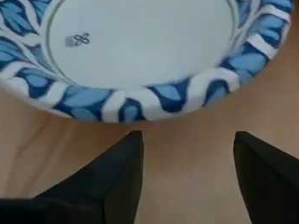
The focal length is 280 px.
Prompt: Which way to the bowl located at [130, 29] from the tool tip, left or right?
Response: Left.

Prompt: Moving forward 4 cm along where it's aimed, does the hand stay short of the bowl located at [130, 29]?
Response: Yes.

